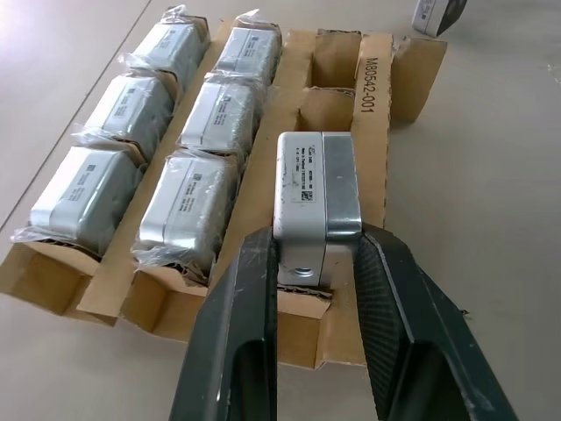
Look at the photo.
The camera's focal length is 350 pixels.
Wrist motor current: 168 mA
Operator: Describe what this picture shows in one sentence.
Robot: A dark gripper is at a silver block with a printed label, above a cardboard holder containing more silver blocks in clear plastic on a pale floor.
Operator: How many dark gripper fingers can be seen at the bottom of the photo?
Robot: There are two gripper fingers.
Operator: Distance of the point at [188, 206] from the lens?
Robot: Close to 124 mm.
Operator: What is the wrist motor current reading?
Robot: The wrist motor current is 168 mA.
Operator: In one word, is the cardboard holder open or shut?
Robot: Open
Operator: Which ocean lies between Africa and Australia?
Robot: The Indian Ocean
